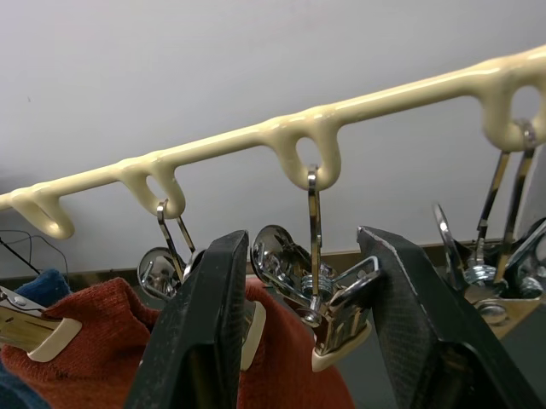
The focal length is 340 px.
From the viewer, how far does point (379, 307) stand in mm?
84

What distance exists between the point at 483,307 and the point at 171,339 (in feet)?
0.273

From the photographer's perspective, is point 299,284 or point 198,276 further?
point 299,284

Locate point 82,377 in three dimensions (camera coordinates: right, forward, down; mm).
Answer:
(-67, 115, 62)

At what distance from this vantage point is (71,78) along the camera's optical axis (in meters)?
0.774

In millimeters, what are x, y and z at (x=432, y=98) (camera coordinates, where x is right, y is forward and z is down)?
(41, 85, -27)

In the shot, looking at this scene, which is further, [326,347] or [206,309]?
[326,347]

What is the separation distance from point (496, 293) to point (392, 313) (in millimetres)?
42

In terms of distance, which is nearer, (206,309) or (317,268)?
(206,309)

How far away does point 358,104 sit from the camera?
86 mm

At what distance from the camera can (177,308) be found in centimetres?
6.8

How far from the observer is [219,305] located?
0.066m

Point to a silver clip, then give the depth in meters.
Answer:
(328, 298), 0.093 meters

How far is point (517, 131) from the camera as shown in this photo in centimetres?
8.8

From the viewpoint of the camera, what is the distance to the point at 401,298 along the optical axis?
72mm

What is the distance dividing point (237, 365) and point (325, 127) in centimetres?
6.3

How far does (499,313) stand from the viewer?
0.306 ft

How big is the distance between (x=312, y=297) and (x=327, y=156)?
0.041 metres
